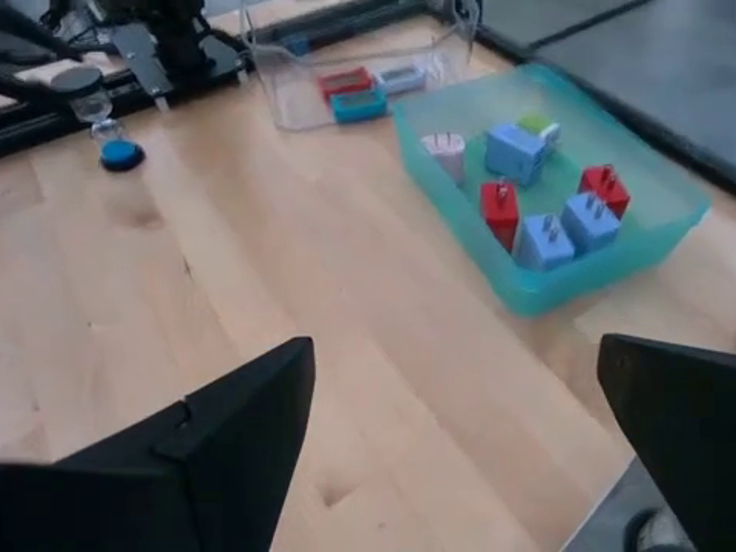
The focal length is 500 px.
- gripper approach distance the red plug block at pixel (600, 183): 335mm
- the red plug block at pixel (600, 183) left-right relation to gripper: right
